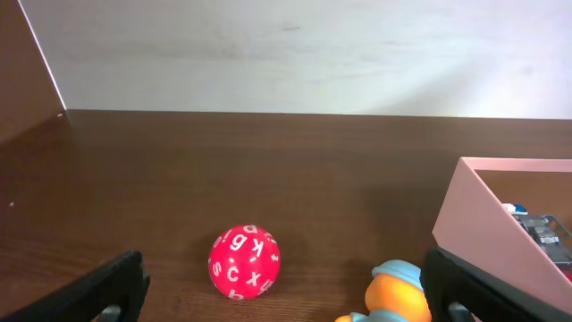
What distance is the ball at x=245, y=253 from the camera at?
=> Depth: 9.4 inches.
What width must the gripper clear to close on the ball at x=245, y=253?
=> About 2.4 inches, judging by the image.
